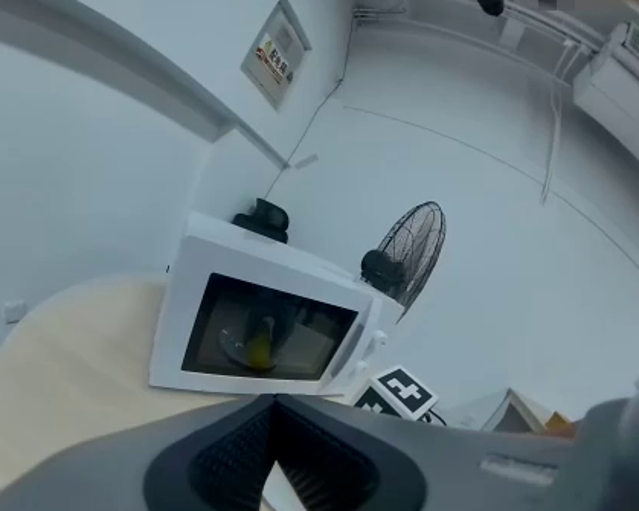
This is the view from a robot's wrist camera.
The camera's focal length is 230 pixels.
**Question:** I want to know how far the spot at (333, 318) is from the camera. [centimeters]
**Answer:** 38.8 cm

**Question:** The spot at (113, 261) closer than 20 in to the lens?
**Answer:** no

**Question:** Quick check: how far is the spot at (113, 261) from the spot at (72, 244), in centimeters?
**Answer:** 23.1 cm

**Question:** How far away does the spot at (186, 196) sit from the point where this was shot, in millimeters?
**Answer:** 1136 mm

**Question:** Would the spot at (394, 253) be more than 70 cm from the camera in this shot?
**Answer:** yes

